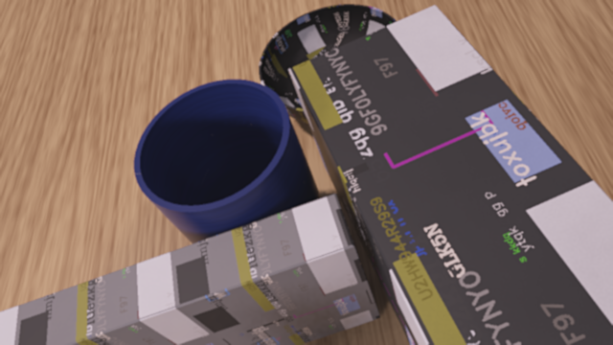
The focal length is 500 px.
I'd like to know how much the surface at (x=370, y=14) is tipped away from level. Around 83 deg
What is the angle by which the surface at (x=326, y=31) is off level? Around 63 deg
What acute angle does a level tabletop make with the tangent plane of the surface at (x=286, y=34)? Around 82 deg
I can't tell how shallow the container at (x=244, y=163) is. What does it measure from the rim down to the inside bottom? Around 10.5 centimeters
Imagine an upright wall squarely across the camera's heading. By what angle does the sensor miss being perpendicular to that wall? Around 37 deg
